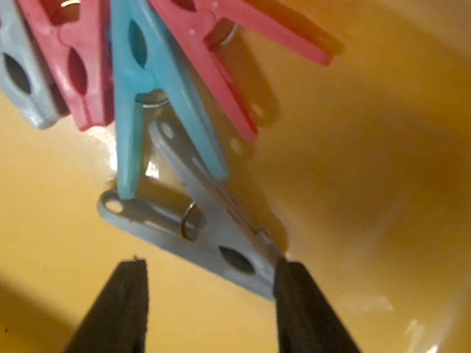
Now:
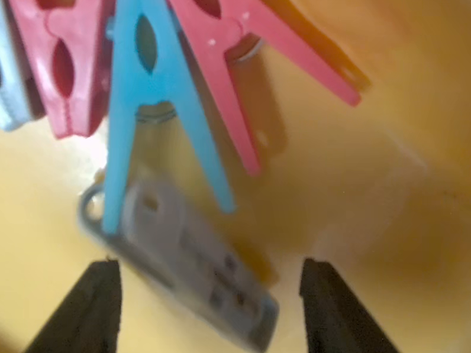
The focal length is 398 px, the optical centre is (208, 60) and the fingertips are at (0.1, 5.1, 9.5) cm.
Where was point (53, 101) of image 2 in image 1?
[73, 99]
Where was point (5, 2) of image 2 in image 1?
[25, 24]
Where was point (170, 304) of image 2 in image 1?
[202, 271]
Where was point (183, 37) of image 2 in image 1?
[167, 32]
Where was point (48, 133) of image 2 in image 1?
[74, 127]
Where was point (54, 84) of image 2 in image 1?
[72, 86]
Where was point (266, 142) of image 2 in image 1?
[261, 111]
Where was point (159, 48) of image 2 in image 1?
[147, 44]
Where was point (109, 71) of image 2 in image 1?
[111, 68]
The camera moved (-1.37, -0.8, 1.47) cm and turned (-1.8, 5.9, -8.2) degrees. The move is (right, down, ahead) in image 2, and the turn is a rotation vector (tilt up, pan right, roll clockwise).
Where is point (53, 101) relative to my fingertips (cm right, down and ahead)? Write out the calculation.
Same point in image 1: (73, 99)
Lens distortion: small
With the camera's turn undone = (73, 99) rotated by (1.8, -5.9, 8.2) degrees = (22, 64)
Shift in y = 64 − 101 = -37 px
Pixels from centre = 64 − 60 = 4 px
Depth = (focal length × move down − pixels from centre × move ahead) ÷ shift = (398 × (-0.8) − 4 × 1.47) ÷ (-37) = (-318.4 − 5.88) ÷ (-37) = -324.28 ÷ (-37) = 8.8 cm
Right of the camera = (x − centre x) × depth ÷ focal length = (53 − 208) × 8.8 ÷ 398 = -3.4 cm
Down from the camera = (y − centre y) × depth ÷ focal length = (101 − 60) × 8.8 ÷ 398 = 0.9 cm
Offset = (right, down, depth) − fingertips = (-3.4, 0.9, 8.8) − (0.1, 5.1, 9.5) = (-3.5, -4.2, -0.7) cm
Would closing now pinch that exact spot? no
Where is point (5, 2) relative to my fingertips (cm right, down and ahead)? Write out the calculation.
Same point in image 1: (25, 24)
Lens distortion: small
With the camera's turn undone = (25, 24) rotated by (1.8, -5.9, 8.2) degrees = (-20, -21)
Shift in x = -20 − 5 = -25 px
Pixels from centre = -20 − 208 = -228 px
Depth = (focal length × move right − pixels from centre × move ahead) ÷ shift = (398 × (-1.37) − (-228) × 1.47) ÷ (-25) = (-545.26 − (-335.16)) ÷ (-25) = -210.1 ÷ (-25) = 8.4 cm
Right of the camera = (x − centre x) × depth ÷ focal length = (5 − 208) × 8.4 ÷ 398 = -4.3 cm
Down from the camera = (y − centre y) × depth ÷ focal length = (2 − 60) × 8.4 ÷ 398 = -1.2 cm
Offset = (right, down, depth) − fingertips = (-4.3, -1.2, 8.4) − (0.1, 5.1, 9.5) = (-4.4, -6.3, -1.1) cm
Would closing now pinch that exact spot? no
